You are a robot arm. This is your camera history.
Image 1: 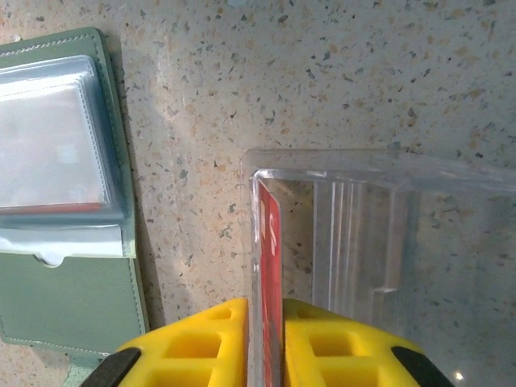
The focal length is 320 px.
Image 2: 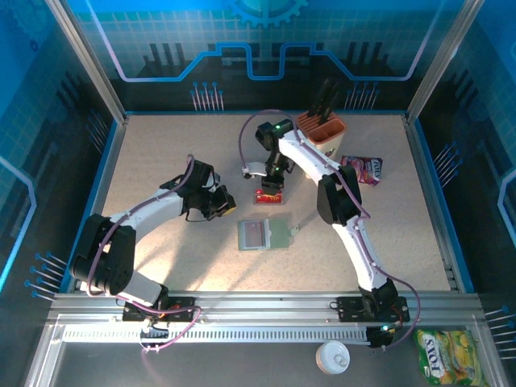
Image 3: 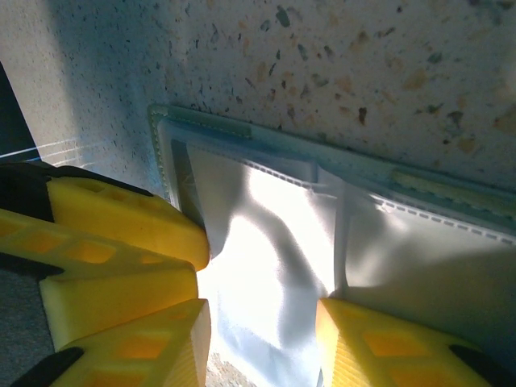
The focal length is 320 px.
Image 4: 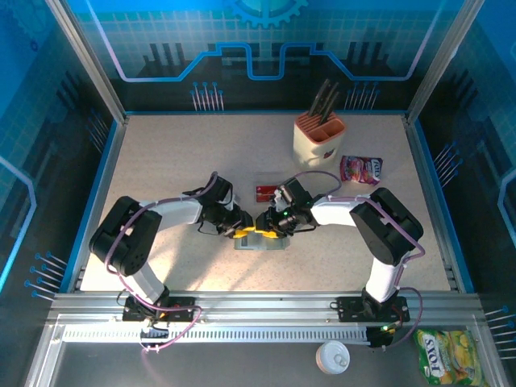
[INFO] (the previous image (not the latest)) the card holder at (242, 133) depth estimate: 9.8 cm
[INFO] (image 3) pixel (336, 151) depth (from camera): 7.3 cm
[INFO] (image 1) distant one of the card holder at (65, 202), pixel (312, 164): the card holder at (65, 202)
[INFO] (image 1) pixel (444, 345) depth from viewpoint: 12.3 cm
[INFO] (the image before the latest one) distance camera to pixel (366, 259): 7.4 cm
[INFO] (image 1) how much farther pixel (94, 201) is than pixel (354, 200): 2.0 cm
